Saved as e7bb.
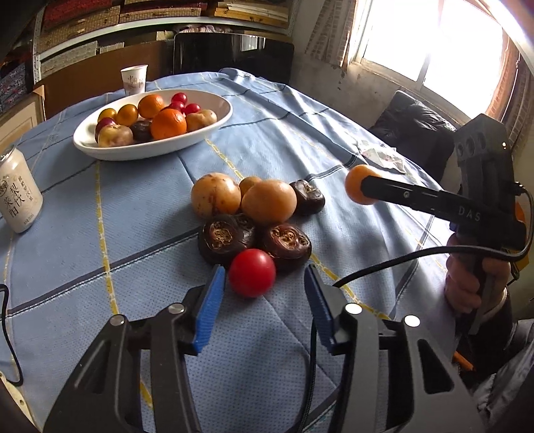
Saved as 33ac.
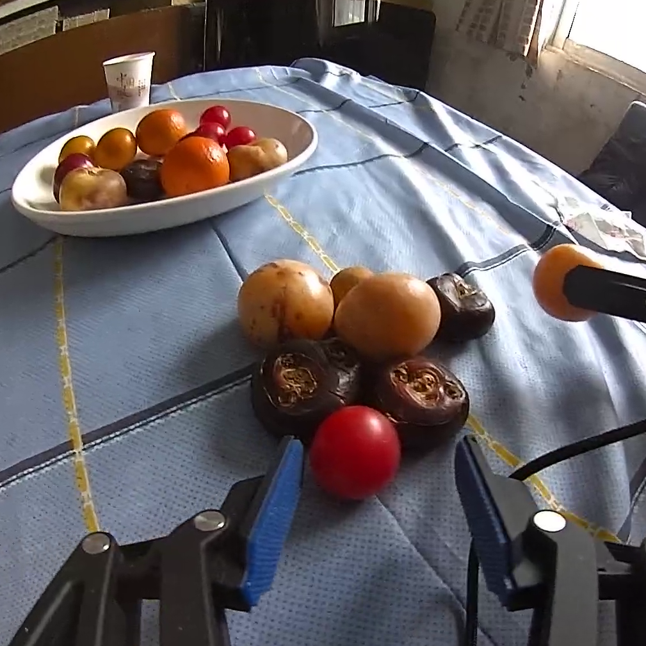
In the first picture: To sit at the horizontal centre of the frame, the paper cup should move right.
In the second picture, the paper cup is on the left.
